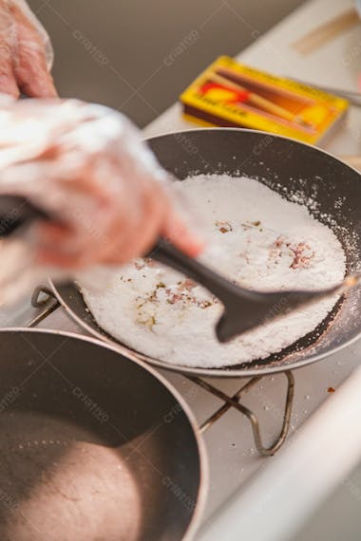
Operator: From the camera's point of view, is the yellow and red box or the surface at (156,446) farther away?
Options: the yellow and red box | the surface at (156,446)
Robot: the yellow and red box
Operator: Would you say the surface at (85,224) is behind the surface at (291,60), depth-wise, from the camera's view?
Options: Yes | No
Robot: No
Operator: From where this photo was taken, how far away is the surface at (215,462)?
Options: 668 mm | 454 mm | 210 mm | 309 mm
Robot: 668 mm
Operator: In the actual world, the surface at (85,224) is how far from the yellow and red box at (261,102)?
Options: 623 mm | 357 mm
Robot: 357 mm
